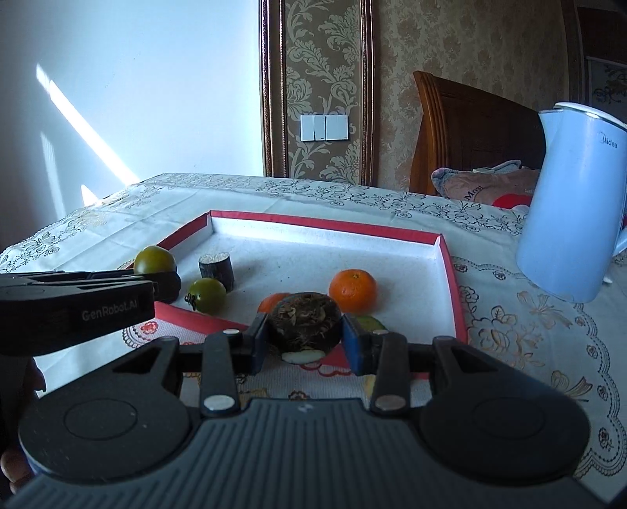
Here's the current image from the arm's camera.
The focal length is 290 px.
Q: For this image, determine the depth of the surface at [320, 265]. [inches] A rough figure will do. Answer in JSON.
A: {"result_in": 13}
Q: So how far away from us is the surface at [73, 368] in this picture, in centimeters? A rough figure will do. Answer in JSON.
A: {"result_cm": 18}
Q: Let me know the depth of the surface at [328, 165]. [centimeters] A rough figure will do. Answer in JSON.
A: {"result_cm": 100}
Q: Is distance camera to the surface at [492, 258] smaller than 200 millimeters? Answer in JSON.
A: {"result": false}
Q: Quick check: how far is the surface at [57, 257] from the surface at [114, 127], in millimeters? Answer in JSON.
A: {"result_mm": 619}
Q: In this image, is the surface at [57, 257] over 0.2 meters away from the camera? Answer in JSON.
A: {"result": true}
